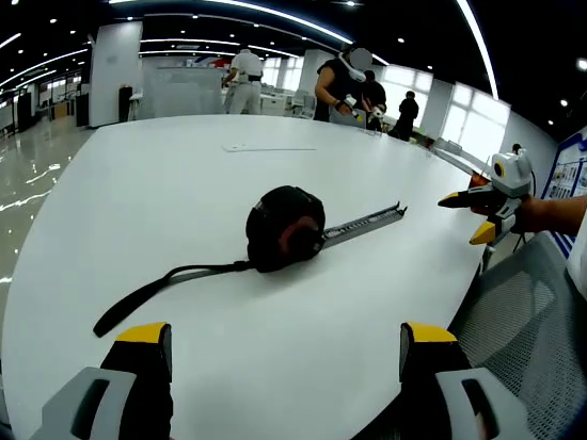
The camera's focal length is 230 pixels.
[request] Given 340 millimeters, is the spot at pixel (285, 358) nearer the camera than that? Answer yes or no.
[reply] yes
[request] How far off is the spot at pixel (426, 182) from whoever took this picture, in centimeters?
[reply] 72.2 centimeters
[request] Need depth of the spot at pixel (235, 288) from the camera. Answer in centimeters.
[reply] 21.3 centimeters
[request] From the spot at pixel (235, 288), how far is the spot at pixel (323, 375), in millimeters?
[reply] 119 millimeters
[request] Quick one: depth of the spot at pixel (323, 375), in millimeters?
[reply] 152 millimeters
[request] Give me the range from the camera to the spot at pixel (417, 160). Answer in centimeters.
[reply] 109.3 centimeters
